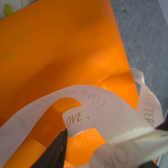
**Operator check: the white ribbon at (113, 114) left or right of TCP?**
Going by the photo, right.

